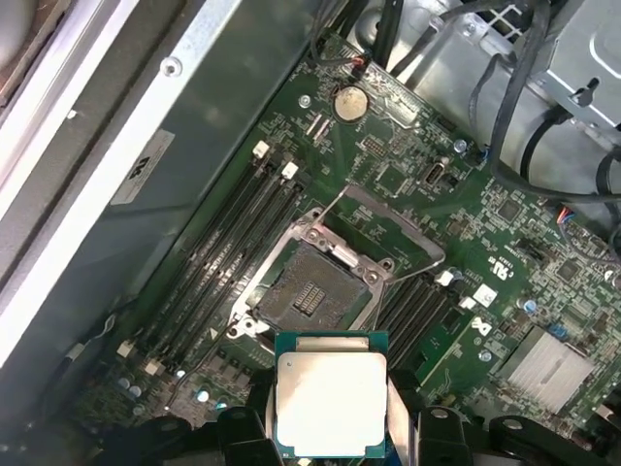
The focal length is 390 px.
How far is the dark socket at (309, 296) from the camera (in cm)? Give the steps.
Real size ≈ 4.9 cm
Opposite edges: (279, 276), (340, 318)
Apparent size = √((340 - 279)² + (318 - 276)²) = 74 px
Depth = focal length · real size / apparent size = 390 · 4.9 / 74 = 25.8 cm
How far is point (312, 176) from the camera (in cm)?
24.3
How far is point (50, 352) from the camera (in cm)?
17.5
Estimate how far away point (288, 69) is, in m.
0.231
